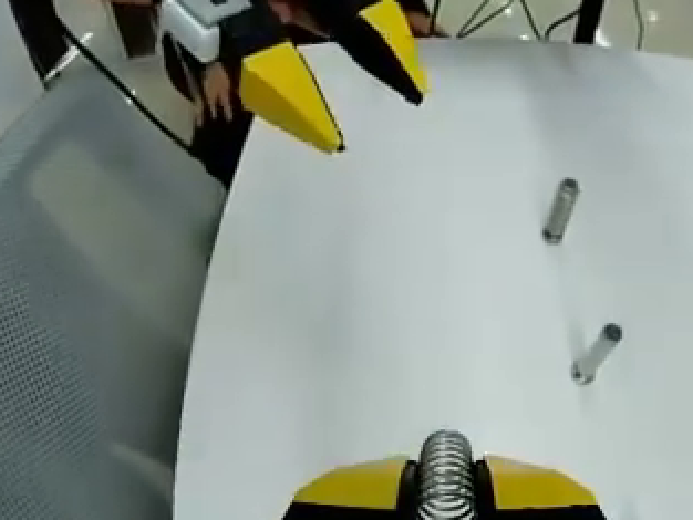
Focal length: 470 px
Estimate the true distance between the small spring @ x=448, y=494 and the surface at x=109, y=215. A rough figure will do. 29 centimeters
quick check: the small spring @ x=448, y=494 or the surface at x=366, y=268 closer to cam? the small spring @ x=448, y=494
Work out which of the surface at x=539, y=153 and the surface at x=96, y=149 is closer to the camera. the surface at x=96, y=149
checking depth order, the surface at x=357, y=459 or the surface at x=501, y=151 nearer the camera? the surface at x=357, y=459
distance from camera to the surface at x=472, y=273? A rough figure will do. 32 centimeters
